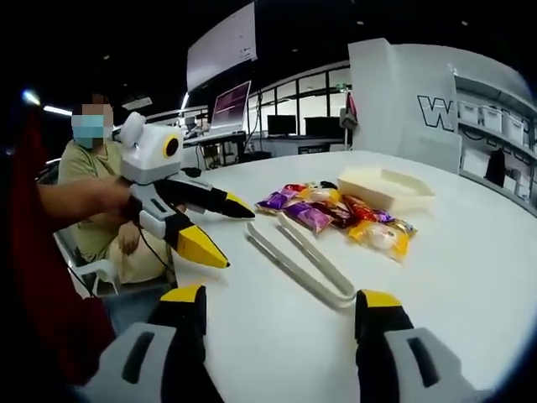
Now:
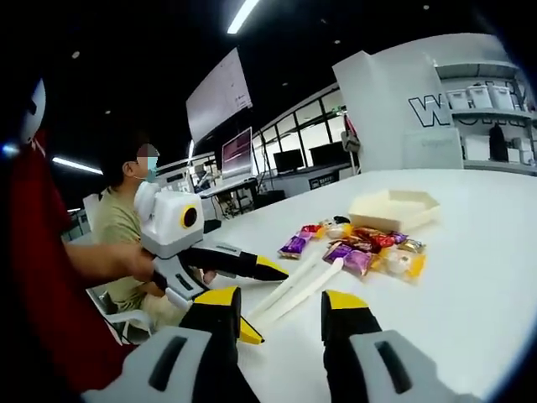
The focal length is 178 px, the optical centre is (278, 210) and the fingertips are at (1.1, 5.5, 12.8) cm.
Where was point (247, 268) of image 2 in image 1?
[217, 203]
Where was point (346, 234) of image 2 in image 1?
[332, 199]
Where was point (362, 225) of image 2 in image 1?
[350, 193]
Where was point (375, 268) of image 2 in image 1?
[357, 239]
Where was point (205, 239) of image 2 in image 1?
[181, 174]
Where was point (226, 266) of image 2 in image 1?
[197, 200]
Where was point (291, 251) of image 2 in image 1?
[270, 206]
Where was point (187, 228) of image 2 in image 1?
[167, 158]
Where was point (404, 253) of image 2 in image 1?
[390, 228]
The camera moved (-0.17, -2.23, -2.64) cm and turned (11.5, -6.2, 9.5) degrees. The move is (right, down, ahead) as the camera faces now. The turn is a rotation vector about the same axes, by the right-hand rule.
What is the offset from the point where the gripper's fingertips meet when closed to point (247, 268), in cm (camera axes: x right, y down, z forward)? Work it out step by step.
Match in image 1: (217, 203)
Lens distortion: too large to triangulate
Estimated depth ≈ 21.8 cm
Right of the camera ≈ -3.9 cm
Down from the camera ≈ 7.5 cm
Offset = (right, down, depth) - fingertips = (-3.9, 7.5, 21.8) - (1.1, 5.5, 12.8) = (-5.0, 2.0, 9.0) cm
Between the fingers? no
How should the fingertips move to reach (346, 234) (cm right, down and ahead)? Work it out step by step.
Match in image 1: (332, 199)
Lens distortion: too large to triangulate
Estimated depth ≈ 29.0 cm
Right of the camera ≈ 11.7 cm
Down from the camera ≈ 4.2 cm
Offset = (right, down, depth) - fingertips = (11.7, 4.2, 29.0) - (1.1, 5.5, 12.8) = (10.6, -1.3, 16.2) cm
Between the fingers? no
